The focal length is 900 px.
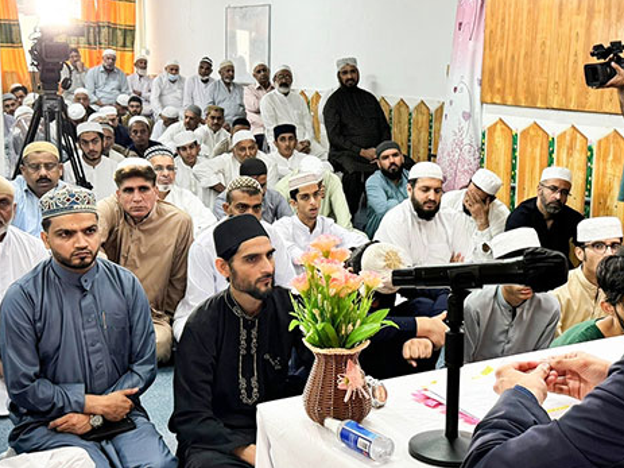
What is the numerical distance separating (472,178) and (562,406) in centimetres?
461

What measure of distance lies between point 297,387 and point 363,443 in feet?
5.98

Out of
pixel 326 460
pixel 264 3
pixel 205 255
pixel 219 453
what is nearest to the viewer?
pixel 326 460

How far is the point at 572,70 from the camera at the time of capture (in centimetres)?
552

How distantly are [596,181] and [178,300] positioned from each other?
2.65 m

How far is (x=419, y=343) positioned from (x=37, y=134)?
506 centimetres

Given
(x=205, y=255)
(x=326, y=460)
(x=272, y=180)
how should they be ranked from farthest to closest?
1. (x=272, y=180)
2. (x=205, y=255)
3. (x=326, y=460)

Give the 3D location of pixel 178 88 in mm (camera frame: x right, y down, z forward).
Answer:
(-2049, -2251, 14089)

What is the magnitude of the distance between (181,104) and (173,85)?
378 mm

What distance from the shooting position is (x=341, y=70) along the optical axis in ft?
31.5

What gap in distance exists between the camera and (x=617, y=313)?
2.97 m

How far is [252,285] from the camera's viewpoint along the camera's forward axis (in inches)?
133

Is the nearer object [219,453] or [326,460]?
[326,460]

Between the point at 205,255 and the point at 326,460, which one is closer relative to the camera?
the point at 326,460

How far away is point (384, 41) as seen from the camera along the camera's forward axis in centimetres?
1064

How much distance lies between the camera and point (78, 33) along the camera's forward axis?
53.5 ft

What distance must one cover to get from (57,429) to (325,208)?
4.37 m

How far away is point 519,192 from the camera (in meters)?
6.03

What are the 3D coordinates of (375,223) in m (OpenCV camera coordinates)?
(0.54, -0.09, 7.50)

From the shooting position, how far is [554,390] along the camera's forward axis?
6.61 feet

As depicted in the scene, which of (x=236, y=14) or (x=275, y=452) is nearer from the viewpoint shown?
(x=275, y=452)

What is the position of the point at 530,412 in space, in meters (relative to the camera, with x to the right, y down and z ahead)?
(0.40, 0.33, 1.63)

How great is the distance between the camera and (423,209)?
5821 mm
